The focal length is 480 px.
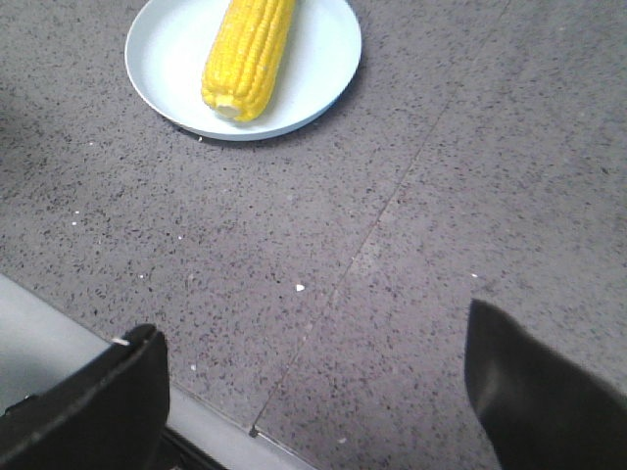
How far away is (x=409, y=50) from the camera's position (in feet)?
1.347

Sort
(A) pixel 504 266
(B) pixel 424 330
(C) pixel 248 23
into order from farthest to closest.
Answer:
1. (C) pixel 248 23
2. (A) pixel 504 266
3. (B) pixel 424 330

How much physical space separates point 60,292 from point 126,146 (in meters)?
0.116

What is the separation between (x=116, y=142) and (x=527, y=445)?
0.344 metres

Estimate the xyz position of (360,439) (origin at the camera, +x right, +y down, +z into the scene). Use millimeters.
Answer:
(27, 120, 269)

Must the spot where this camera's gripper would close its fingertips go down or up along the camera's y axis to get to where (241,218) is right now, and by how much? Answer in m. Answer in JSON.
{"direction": "up", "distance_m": 0.035}

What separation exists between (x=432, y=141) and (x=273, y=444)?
23.7 centimetres

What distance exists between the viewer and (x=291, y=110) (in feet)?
1.221

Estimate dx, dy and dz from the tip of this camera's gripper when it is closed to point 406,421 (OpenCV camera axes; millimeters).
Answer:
(51, 80, 157)

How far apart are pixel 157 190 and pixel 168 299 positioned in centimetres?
8.2

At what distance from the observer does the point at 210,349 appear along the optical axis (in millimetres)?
291

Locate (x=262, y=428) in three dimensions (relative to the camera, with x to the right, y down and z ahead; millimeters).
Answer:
(-27, 114, 271)

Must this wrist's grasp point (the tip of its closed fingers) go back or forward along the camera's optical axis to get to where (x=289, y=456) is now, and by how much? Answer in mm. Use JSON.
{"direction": "forward", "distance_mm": 148}

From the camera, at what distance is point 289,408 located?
0.276 meters

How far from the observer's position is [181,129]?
14.51 inches

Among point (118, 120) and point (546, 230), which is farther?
point (118, 120)

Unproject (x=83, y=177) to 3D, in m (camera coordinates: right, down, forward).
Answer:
(-0.162, -0.033, 0.347)

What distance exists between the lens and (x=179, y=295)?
1.007 ft

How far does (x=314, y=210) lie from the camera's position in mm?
337

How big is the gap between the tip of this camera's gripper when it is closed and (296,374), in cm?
17.8

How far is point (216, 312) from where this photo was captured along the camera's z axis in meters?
0.302

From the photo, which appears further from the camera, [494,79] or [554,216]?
[494,79]

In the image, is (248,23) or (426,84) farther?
(426,84)

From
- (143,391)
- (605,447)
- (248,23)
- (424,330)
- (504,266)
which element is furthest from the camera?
(248,23)

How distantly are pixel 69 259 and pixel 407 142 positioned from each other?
0.821 feet

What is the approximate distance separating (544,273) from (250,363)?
0.197 meters

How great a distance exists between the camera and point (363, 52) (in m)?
0.409
